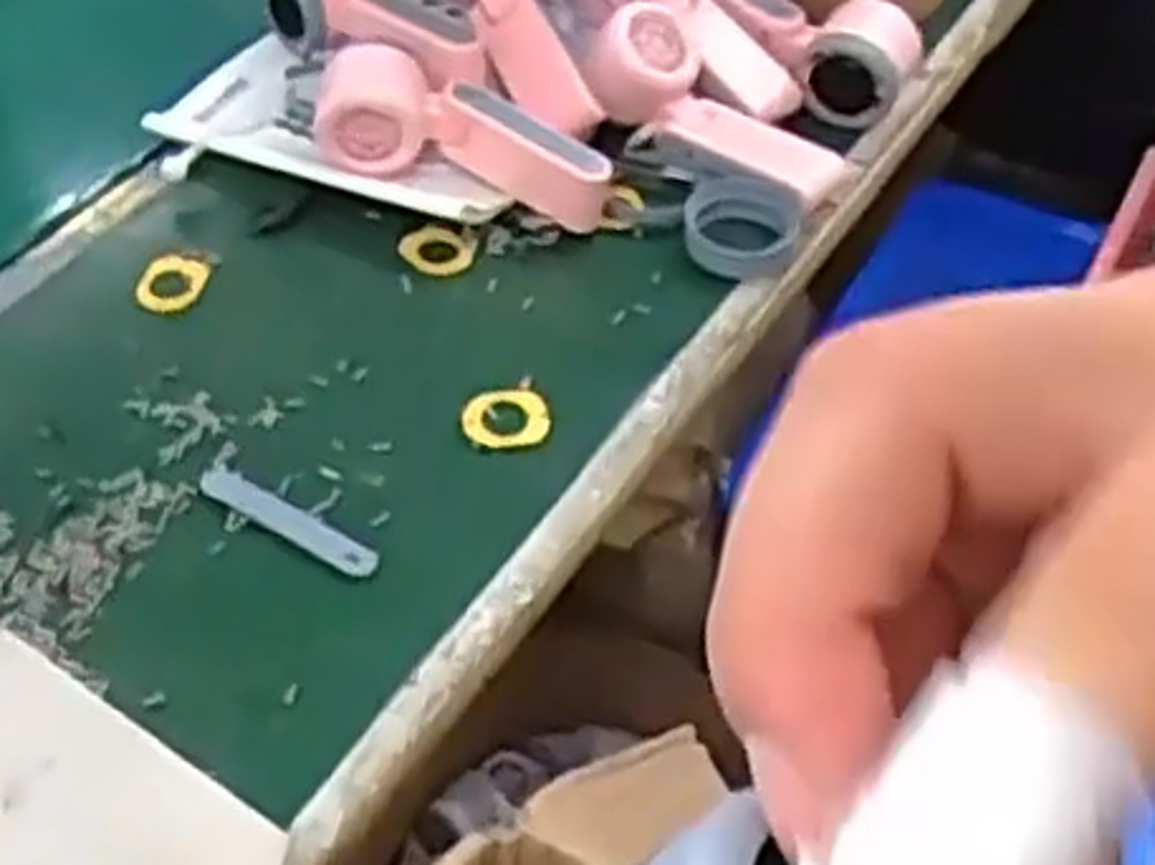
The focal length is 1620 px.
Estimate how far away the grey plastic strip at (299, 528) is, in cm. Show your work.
Endpoints: (202, 473), (375, 571)
True size ≈ 8.8 cm
Size in pixels = sqrt((375 - 202)^2 + (571 - 473)^2) = 199 px
Distance = focal length * true size / size in pixels = 1620 * 8.8 / 199 = 71.6 cm
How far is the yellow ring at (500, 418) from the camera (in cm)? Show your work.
Endpoints: (458, 419), (552, 419)
True size ≈ 4.4 cm
Size in pixels = 552 - 458 = 94 px
Distance = focal length * true size / size in pixels = 1620 * 4.4 / 94 = 75.8 cm
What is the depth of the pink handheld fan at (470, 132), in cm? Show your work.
Endpoints: (317, 96), (612, 176)
True size ≈ 16.3 cm
Size in pixels = sqrt((612 - 317)^2 + (176 - 96)^2) = 306 px
Distance = focal length * true size / size in pixels = 1620 * 16.3 / 306 = 86.3 cm
